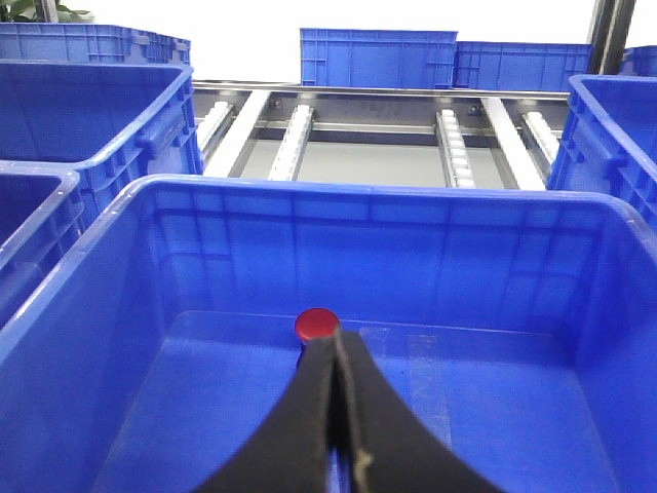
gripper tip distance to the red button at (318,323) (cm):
31.9
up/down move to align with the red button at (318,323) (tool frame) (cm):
15.1 down
